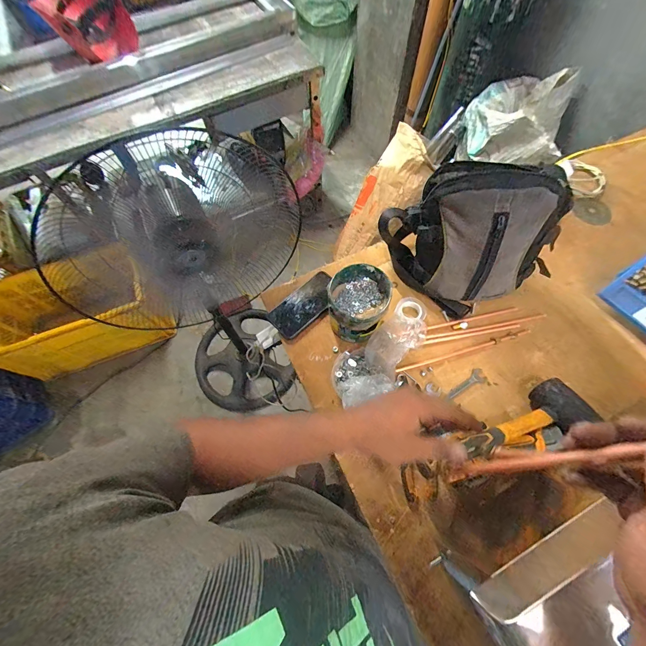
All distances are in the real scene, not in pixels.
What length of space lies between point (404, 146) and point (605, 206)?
2.401 feet

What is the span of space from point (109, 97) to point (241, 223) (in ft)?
2.514

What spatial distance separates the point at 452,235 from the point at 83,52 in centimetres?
152.2

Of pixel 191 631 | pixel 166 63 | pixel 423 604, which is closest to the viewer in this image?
pixel 191 631

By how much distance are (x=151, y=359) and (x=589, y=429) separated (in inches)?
60.41

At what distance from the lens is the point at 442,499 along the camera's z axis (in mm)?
539

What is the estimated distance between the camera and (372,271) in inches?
23.12

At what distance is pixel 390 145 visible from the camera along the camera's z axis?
1386mm

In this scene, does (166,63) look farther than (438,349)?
Yes

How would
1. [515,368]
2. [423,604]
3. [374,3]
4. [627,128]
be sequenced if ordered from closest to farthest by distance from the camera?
1. [423,604]
2. [515,368]
3. [627,128]
4. [374,3]

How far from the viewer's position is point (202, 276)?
64.64 inches

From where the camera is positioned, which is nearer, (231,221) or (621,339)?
(621,339)

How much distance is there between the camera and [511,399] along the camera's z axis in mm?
599

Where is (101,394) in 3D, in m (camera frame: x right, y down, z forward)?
(-1.005, 0.326, 1.426)

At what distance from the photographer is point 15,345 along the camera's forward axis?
3.826 feet

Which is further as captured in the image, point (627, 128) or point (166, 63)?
point (166, 63)

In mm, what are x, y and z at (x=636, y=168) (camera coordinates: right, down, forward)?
(819, -403, 821)

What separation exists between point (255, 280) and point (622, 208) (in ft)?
5.687

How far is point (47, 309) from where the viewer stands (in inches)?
57.00

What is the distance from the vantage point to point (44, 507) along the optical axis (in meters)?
0.170

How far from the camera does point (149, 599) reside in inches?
6.28

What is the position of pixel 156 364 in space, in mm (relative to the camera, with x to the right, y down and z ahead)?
(-747, 188, 1412)

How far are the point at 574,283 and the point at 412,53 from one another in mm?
1318
